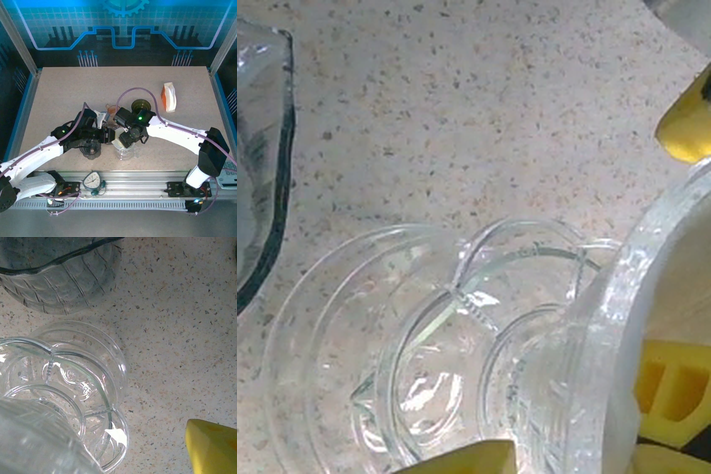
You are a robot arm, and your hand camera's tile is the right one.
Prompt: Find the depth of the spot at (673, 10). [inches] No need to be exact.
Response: Around 3 in.

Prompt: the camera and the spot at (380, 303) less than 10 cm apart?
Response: no

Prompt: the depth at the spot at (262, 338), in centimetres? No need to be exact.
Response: The depth is 23 cm.

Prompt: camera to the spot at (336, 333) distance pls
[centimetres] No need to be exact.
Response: Estimated at 25 cm.

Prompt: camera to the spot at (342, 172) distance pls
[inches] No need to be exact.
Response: Roughly 10 in from the viewpoint.

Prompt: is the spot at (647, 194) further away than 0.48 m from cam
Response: no

